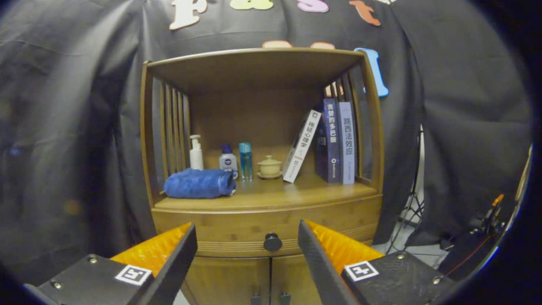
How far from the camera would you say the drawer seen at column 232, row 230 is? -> 0.387 m
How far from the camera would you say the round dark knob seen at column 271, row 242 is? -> 0.359 m
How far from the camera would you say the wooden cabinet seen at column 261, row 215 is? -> 0.392 m
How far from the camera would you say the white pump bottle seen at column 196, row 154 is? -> 0.621 m
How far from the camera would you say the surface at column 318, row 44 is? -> 0.807 m
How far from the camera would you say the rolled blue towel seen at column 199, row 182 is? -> 0.445 m
